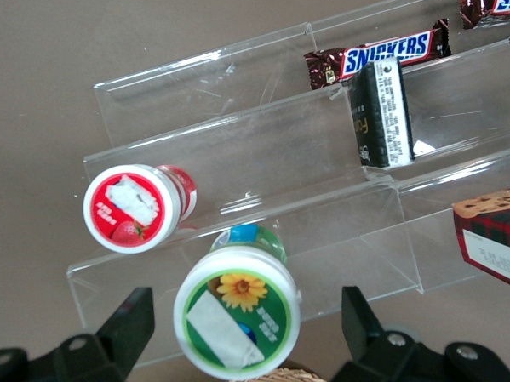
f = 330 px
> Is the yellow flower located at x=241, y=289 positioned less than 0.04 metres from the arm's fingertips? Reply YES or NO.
YES
